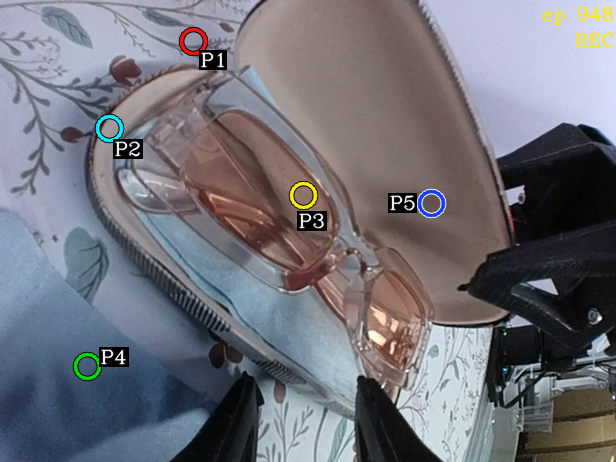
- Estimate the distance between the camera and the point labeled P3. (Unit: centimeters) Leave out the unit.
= 10.1
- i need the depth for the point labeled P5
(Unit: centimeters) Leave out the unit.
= 11.1
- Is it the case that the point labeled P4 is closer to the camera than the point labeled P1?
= Yes
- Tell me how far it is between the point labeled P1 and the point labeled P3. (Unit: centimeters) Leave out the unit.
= 7.9
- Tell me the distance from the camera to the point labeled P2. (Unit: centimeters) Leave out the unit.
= 6.3
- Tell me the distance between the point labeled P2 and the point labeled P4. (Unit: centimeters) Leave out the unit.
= 5.7
